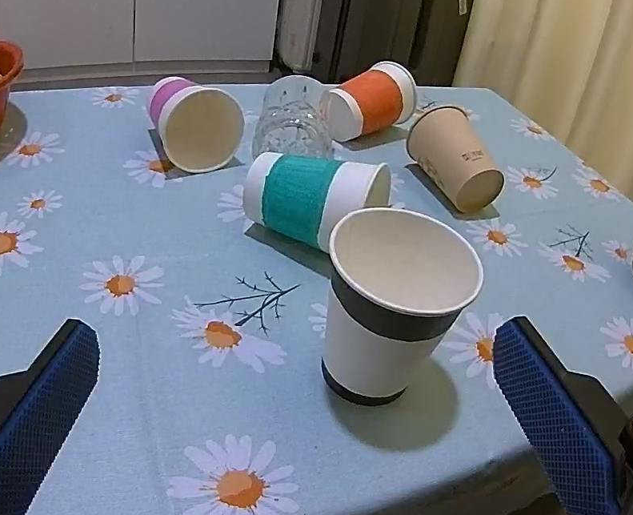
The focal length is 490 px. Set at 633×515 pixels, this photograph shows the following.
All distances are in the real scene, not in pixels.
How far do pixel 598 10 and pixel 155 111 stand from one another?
1075 mm

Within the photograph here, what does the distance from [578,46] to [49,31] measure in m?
1.61

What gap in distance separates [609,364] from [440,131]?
9.96 inches

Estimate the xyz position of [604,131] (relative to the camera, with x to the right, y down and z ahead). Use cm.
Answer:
(70.3, -27.9, 102.4)

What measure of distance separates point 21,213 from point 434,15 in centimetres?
124.6

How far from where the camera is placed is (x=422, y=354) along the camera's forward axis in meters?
0.24

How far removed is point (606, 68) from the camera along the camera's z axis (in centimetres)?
96.1

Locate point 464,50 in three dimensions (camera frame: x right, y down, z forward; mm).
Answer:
(449, -602, 1334)

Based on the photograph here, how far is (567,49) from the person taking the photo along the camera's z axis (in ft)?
3.48

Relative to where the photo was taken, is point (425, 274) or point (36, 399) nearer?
point (36, 399)

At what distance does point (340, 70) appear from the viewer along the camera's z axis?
1.38 meters

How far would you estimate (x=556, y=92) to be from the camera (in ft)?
3.71

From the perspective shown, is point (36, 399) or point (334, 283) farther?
point (334, 283)

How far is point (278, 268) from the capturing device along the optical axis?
0.35 meters

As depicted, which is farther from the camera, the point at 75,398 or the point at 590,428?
the point at 75,398

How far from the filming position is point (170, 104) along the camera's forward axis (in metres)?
0.39

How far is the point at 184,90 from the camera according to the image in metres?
0.39
